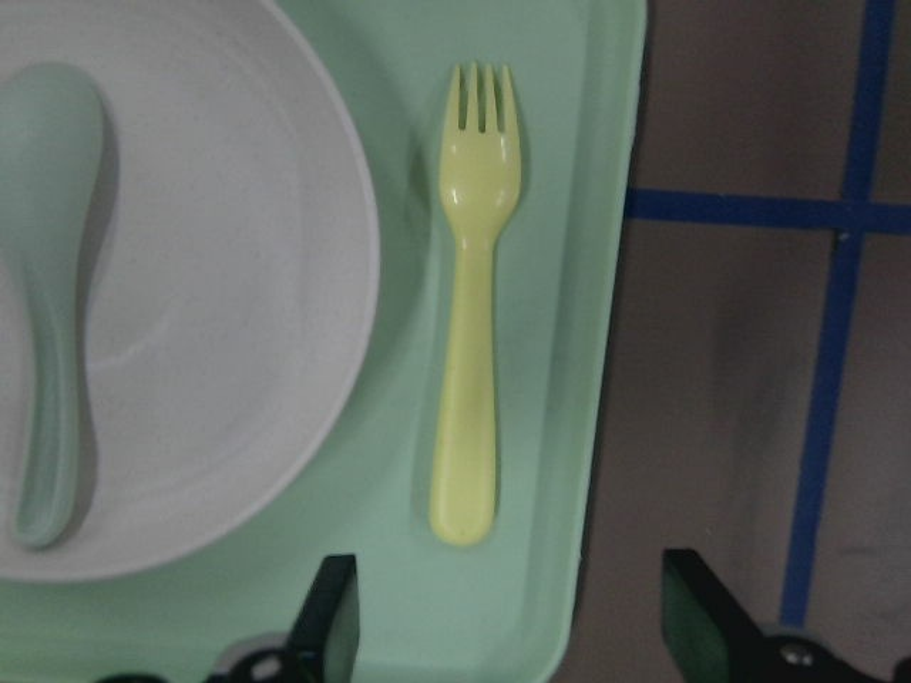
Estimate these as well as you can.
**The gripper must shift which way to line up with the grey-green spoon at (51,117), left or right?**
That's left.

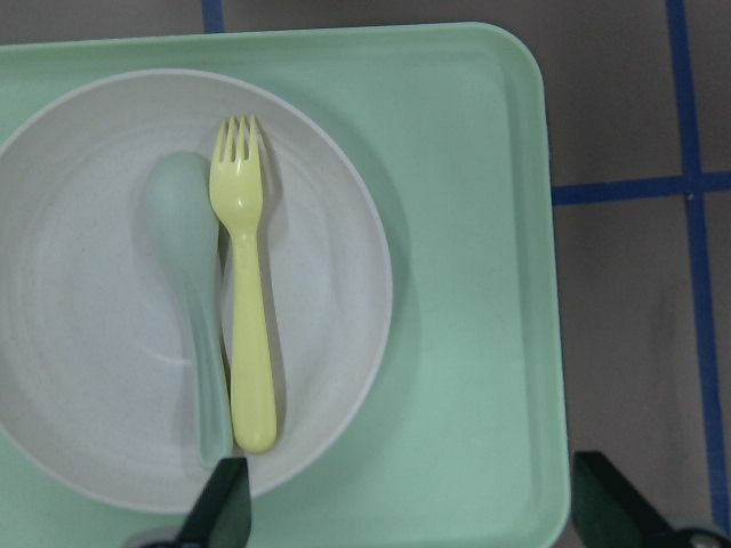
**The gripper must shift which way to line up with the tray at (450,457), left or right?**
That's right.

